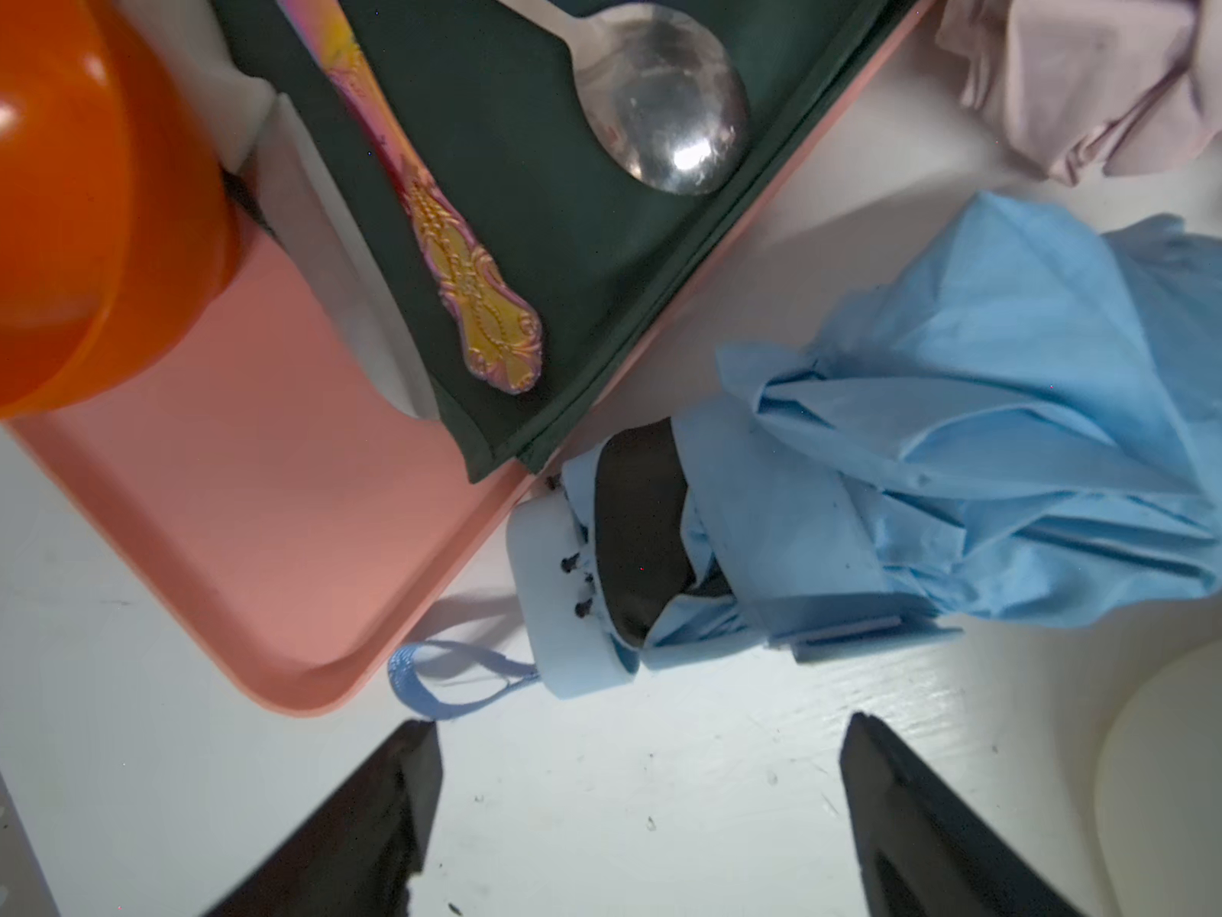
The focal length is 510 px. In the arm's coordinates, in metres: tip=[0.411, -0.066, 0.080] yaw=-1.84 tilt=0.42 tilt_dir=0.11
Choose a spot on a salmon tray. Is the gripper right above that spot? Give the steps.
Salmon tray: pixel (233, 516)
Spot straight below the gripper: (661, 661)
Offset right in the picture ≈ -0.161 m
Offset up in the picture ≈ 0.020 m
Picture right, in the arm's axes = (cos(yaw), sin(yaw)) = (cos(-1.84), sin(-1.84)) = (-0.266, -0.964)
Picture up, in the arm's axes = (-sin(yaw), cos(yaw)) = (0.964, -0.266)
Move = offset right * picture right + offset up * picture up = -0.161 * (-0.266, -0.964) + 0.020 * (0.964, -0.266) = (0.062, 0.150) m
New position = tip + move = (0.411, -0.066) + (0.062, 0.150) = (0.473, 0.084) m
Distance to move = sqrt(0.062^2 + 0.150^2) = 0.162 m
Lined up (within 0.02 m)? 0.162 >= 0.02, so no
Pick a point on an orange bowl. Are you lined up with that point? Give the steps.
Orange bowl: pixel (36, 198)
Spot straight below the gripper: (661, 661)
Offset right in the picture ≈ -0.184 m
Offset up in the picture ≈ 0.114 m
Picture right, in the arm's axes = (cos(yaw), sin(yaw)) = (cos(-1.84), sin(-1.84)) = (-0.266, -0.964)
Picture up, in the arm's axes = (-sin(yaw), cos(yaw)) = (0.964, -0.266)
Move = offset right * picture right + offset up * picture up = -0.184 * (-0.266, -0.964) + 0.114 * (0.964, -0.266) = (0.159, 0.147) m
New position = tip + move = (0.411, -0.066) + (0.159, 0.147) = (0.570, 0.081) m
Distance to move = sqrt(0.159^2 + 0.147^2) = 0.217 m
Lined up (within 0.02 m)? 0.217 >= 0.02, so no
